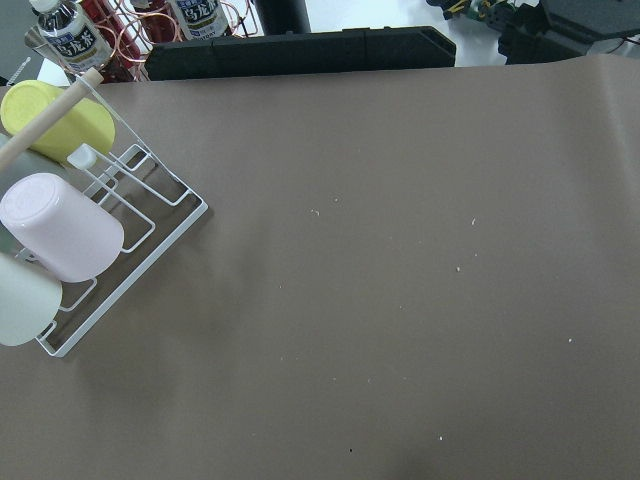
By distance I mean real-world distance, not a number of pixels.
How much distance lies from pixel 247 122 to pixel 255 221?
0.441ft

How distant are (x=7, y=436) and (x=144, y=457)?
0.501 feet

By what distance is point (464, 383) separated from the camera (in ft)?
1.404

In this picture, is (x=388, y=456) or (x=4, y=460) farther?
(x=4, y=460)

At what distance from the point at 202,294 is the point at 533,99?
0.426m

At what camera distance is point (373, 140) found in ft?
1.754

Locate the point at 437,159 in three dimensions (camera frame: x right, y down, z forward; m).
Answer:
(0.129, -0.092, 0.514)

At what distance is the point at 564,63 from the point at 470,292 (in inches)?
11.70

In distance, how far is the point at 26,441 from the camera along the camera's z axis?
0.465 m

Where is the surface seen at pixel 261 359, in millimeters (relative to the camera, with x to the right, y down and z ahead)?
(-59, 116, 462)

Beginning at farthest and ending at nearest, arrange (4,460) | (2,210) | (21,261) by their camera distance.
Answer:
(4,460) → (21,261) → (2,210)

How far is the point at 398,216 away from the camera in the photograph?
0.496 meters

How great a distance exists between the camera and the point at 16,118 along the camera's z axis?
1.370 ft

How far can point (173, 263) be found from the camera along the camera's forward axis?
0.513m

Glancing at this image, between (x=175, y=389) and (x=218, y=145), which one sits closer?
(x=175, y=389)

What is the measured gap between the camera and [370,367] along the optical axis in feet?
1.459

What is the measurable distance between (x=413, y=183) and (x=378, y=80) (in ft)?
0.483

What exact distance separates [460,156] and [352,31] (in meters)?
0.190

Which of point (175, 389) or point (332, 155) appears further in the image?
point (332, 155)

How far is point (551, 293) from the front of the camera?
1.461ft

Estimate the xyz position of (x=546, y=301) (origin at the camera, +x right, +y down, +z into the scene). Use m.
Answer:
(0.215, 0.056, 0.443)

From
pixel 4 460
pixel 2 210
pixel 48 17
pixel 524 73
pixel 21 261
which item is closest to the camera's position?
pixel 2 210

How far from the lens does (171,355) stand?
47.6cm
